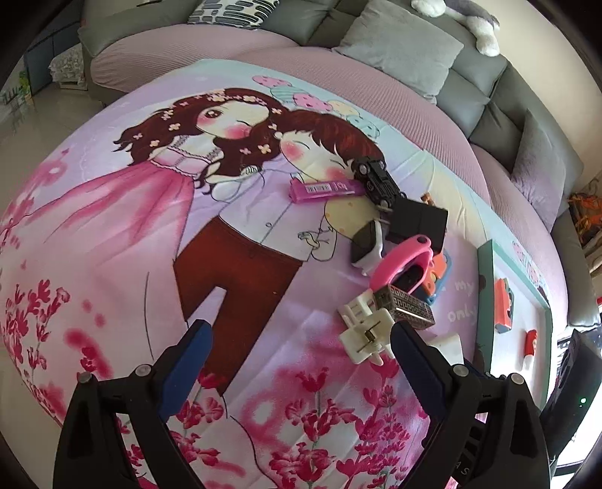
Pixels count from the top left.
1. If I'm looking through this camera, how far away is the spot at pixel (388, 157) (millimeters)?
approximately 283 millimeters
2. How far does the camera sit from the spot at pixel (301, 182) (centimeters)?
approximately 22.3 centimeters
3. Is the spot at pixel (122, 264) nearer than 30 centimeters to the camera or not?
yes
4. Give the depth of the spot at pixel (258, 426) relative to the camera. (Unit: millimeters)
approximately 121 millimeters
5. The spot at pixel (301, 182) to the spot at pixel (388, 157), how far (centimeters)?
approximately 15.0 centimeters
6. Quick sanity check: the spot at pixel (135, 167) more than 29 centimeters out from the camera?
no
